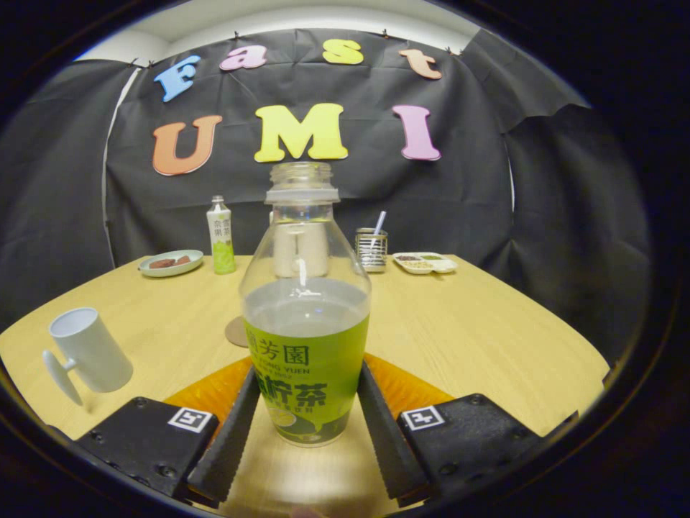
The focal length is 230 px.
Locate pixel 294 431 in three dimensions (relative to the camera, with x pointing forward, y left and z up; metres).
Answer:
(0.106, 0.027, -0.128)

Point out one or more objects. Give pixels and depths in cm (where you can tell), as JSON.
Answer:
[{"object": "cup", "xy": [90, 351]}, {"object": "bottle", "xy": [305, 316], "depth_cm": 8.9}]

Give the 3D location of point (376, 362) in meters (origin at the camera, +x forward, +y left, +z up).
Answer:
(0.127, -0.022, -0.072)

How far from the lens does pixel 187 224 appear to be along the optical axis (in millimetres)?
684

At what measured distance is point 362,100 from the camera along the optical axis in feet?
2.10

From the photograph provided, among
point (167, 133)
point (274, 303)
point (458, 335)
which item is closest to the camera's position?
point (274, 303)

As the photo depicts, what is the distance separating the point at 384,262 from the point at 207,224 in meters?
0.61

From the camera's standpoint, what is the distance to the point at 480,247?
0.80 m

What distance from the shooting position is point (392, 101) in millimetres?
643

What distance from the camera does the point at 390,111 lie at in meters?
0.65

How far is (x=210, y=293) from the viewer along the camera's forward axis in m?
0.39

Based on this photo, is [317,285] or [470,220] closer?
[317,285]

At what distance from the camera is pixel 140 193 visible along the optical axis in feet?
2.00

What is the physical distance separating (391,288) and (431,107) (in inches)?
31.08

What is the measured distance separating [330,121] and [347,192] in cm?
30.0

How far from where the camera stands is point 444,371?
22.2 centimetres

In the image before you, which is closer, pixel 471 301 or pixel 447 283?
pixel 471 301

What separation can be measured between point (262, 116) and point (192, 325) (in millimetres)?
777
